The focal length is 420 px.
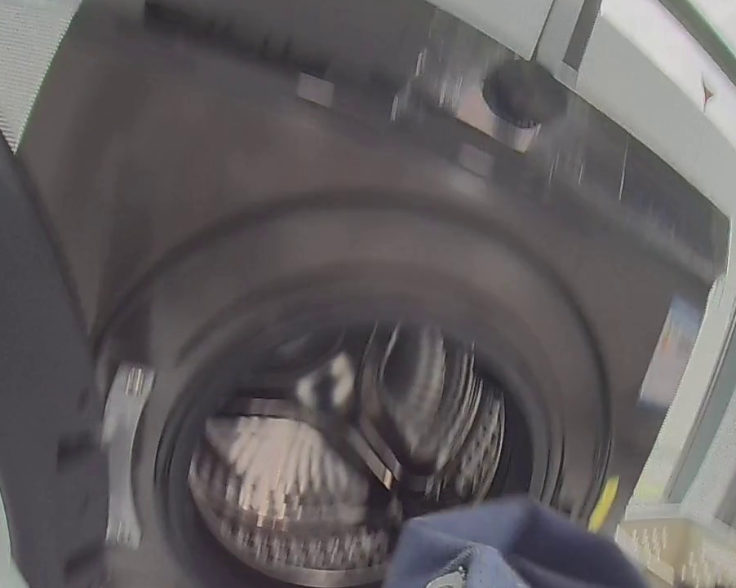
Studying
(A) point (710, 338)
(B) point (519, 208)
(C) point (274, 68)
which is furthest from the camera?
(A) point (710, 338)

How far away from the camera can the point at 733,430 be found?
129.7 centimetres

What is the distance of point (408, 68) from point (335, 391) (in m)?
0.430

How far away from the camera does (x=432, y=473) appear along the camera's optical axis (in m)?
0.635

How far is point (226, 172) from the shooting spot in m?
0.255

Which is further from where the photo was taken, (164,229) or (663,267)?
(663,267)

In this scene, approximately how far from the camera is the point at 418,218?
28.6cm

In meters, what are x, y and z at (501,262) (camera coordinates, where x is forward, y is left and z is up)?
(0.304, -0.097, 0.025)

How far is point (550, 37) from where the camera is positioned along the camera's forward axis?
1064mm

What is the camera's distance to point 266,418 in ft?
1.873

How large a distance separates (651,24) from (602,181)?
4.725ft

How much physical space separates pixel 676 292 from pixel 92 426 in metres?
0.469

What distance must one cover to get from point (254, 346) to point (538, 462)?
0.840 feet

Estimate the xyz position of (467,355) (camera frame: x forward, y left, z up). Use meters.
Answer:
(0.304, -0.073, -0.045)

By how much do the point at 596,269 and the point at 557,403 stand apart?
0.122 m

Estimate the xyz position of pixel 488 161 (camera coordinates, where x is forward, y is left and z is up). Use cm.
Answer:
(28.2, -8.0, 9.3)

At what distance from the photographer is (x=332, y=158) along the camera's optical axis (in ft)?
0.875

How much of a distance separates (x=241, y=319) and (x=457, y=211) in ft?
0.521

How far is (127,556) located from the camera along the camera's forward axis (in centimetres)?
27.0

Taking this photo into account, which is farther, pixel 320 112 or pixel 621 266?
pixel 621 266

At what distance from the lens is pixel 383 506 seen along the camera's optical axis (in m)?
0.627

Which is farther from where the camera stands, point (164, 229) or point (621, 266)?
point (621, 266)

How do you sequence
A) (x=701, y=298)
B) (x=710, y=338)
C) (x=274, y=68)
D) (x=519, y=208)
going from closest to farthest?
(x=274, y=68) → (x=519, y=208) → (x=701, y=298) → (x=710, y=338)
